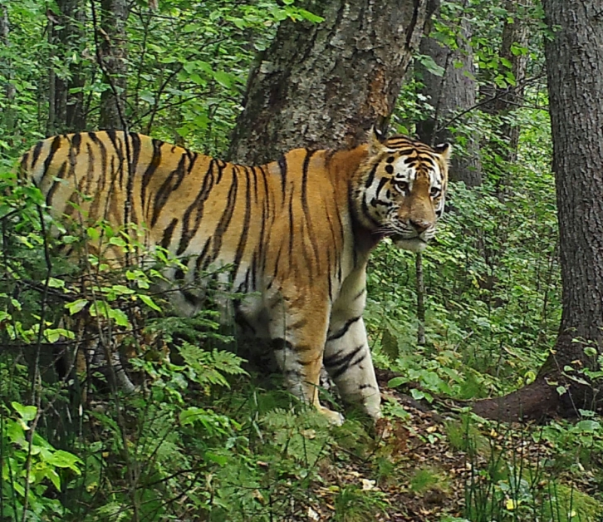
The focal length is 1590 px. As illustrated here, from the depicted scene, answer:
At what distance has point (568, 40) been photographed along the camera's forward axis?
13.0m

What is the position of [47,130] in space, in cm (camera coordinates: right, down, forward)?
(-218, -112, 1370)

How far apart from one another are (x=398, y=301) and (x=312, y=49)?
579 centimetres

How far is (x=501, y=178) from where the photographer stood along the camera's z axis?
23.2 m

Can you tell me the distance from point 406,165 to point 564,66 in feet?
14.3

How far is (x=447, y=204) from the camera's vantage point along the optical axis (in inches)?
784

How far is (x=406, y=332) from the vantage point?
1407 cm

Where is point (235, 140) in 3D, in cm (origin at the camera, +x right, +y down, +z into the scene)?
(-44, -80, 1060)

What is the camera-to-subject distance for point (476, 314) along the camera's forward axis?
17547 mm

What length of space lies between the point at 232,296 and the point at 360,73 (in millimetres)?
3188

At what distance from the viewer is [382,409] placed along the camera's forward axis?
32.3ft

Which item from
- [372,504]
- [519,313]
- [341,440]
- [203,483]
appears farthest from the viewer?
[519,313]

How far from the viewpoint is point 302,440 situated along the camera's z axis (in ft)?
24.1

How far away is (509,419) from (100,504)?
15.9 ft

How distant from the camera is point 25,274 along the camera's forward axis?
6.24 metres

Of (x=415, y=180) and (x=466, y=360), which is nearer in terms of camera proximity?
(x=415, y=180)

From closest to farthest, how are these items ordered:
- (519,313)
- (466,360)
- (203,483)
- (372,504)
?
1. (203,483)
2. (372,504)
3. (466,360)
4. (519,313)

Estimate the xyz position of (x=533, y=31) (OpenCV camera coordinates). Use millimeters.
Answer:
(2103, -2081, 14445)

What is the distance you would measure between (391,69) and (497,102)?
1557 cm

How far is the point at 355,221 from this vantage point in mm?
9164

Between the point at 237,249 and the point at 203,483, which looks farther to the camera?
the point at 237,249

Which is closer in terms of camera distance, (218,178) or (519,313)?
(218,178)

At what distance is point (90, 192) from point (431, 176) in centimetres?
196
